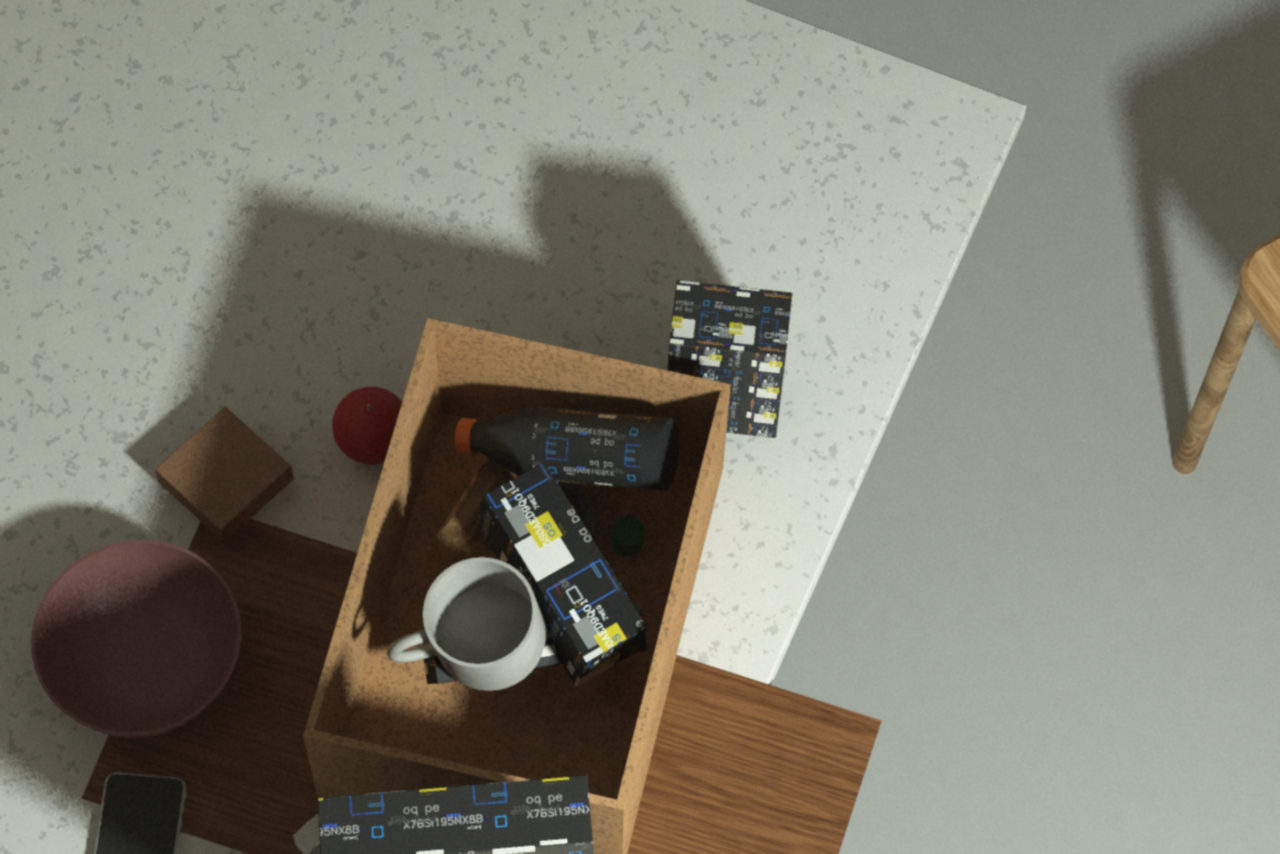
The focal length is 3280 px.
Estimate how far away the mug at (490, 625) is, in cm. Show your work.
Actual size ≈ 10.2 cm
Opposite edges: (424, 603), (544, 644)
Size in pixels = √((544 - 424)² + (644 - 603)²) = 127 px
Depth = focal length · actual size / size in pixels = 3280 · 10.2 / 127 = 263.4 cm
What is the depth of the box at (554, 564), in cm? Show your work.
Actual size ≈ 17.2 cm
Opposite edges: (505, 483), (615, 663)
Size in pixels = √((615 - 505)² + (663 - 483)²) = 211 px
Depth = focal length · actual size / size in pixels = 3280 · 17.2 / 211 = 267.4 cm
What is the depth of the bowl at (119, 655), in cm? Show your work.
Actual size ≈ 17.3 cm
Opposite edges: (63, 712), (209, 565)
Size in pixels = √((209 - 63)² + (712 - 565)²) = 207 px
Depth = focal length · actual size / size in pixels = 3280 · 17.3 / 207 = 274.1 cm
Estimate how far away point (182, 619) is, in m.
2.81
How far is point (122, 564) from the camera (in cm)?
279.4
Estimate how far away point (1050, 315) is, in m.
3.80
